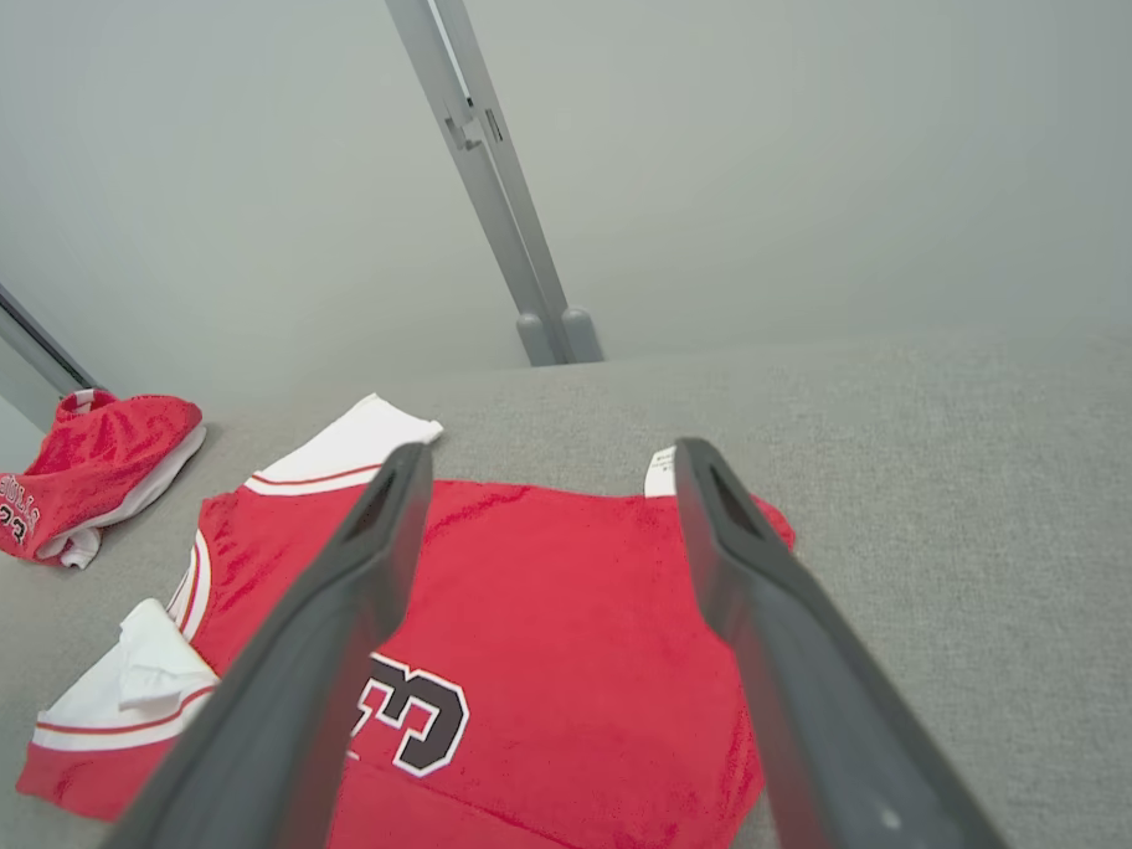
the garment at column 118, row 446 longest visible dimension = 196 millimeters
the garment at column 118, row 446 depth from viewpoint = 550 millimeters
